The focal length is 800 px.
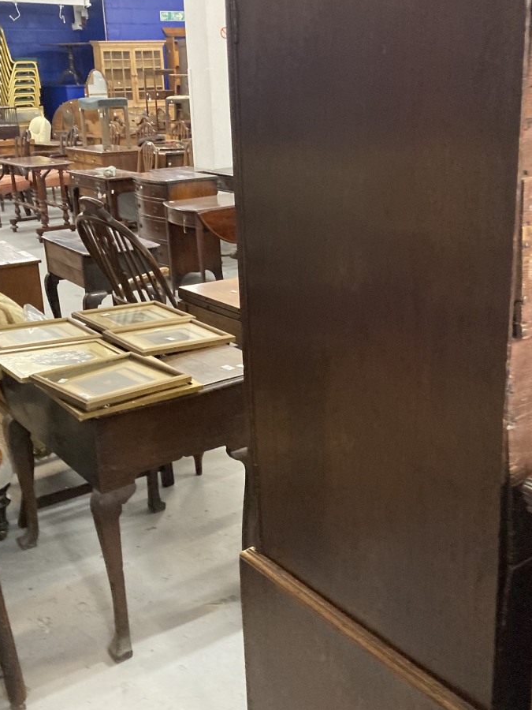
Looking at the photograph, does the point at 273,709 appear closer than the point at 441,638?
No

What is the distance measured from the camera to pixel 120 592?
2.11 meters

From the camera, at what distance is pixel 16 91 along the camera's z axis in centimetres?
1476

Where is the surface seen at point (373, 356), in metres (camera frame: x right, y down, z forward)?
(0.15, 0.00, 1.09)

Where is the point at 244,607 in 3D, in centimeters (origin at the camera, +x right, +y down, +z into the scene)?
(-4, 47, 151)

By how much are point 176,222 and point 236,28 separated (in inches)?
154

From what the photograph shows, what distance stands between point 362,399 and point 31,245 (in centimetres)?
723

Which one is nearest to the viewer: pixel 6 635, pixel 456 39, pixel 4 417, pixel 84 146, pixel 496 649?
pixel 456 39

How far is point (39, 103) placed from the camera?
15.3 m

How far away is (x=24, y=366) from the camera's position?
216cm

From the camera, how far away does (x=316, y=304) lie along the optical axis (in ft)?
3.84

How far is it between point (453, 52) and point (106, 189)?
6.08 metres

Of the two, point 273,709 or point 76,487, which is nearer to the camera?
point 273,709

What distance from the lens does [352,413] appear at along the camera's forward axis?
3.79ft

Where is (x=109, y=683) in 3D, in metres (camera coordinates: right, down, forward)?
(-0.39, 0.83, 2.07)

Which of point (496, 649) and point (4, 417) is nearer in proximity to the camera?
point (496, 649)

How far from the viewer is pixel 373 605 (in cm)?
121

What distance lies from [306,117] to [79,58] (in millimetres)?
16066

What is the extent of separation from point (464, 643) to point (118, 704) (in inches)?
48.2

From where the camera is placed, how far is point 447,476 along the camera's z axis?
1022 mm

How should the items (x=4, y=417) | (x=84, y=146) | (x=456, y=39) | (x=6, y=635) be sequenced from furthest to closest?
(x=84, y=146) → (x=4, y=417) → (x=6, y=635) → (x=456, y=39)

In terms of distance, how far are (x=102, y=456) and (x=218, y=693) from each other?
0.66 meters

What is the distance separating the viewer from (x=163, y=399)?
2013 millimetres
